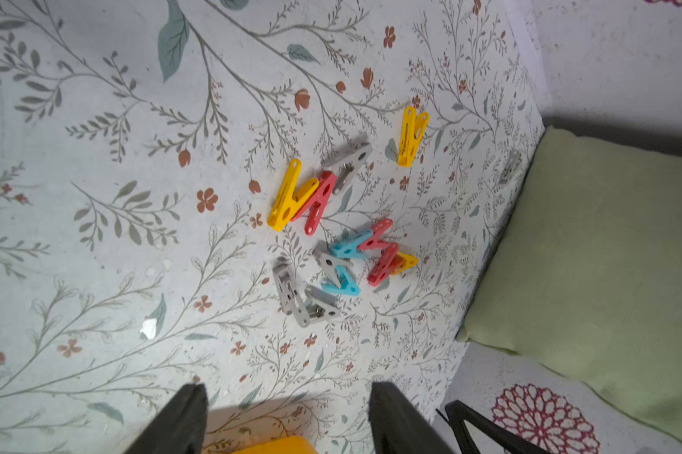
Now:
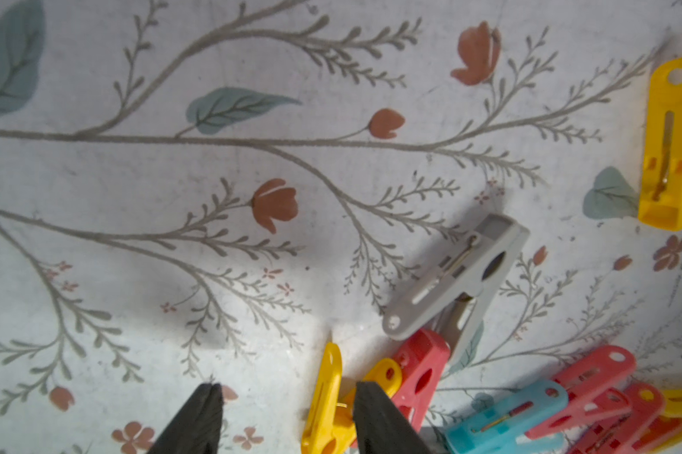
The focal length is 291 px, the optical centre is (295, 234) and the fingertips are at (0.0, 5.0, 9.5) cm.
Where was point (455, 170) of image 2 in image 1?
[355, 116]
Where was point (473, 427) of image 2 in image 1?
[341, 243]
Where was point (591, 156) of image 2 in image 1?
[388, 131]
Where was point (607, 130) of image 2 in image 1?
[393, 124]
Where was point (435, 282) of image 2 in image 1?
[342, 156]
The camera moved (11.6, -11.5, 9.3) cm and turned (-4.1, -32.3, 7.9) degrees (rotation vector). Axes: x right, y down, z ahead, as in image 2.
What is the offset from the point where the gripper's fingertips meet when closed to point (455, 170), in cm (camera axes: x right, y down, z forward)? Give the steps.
Same point in image 1: (355, 116)
Lens distortion: small, but non-square pixels can throw off triangulation
Depth ≈ 10.1 cm
Right of the camera = (x - centre x) * depth / focal length = (455 - 295) * 10.1 / 291 = 5.6 cm
Down from the camera = (y - centre y) * depth / focal length = (170 - 234) * 10.1 / 291 = -2.2 cm
From the fingertips = (right, down, depth) - fingertips = (5.6, -2.2, 10.1) - (0.0, 5.0, 9.5) = (5.6, -7.2, 0.6) cm
Between the fingers? no
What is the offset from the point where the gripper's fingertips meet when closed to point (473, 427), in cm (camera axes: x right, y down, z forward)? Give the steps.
Same point in image 1: (341, 243)
Lens distortion: small
With the camera's turn undone = (341, 243) rotated by (4.1, 32.3, -7.9) degrees = (550, 199)
Shift in y = 199 - 427 = -228 px
Pixels from centre = 199 - 234 = -35 px
Depth = (focal length * move down - pixels from centre * move ahead) / shift = (291 * (-11.5) - (-35) * 9.3) / (-228) = (-3346.5 - (-325.5)) / (-228) = -3021 / (-228) = 13.2 cm
Right of the camera ≈ 8.2 cm
Down from the camera ≈ 8.3 cm
From the fingertips = (right, down, depth) - fingertips = (8.2, 8.3, 13.2) - (0.0, 5.0, 9.5) = (8.2, 3.3, 3.7) cm
Between the fingers? no
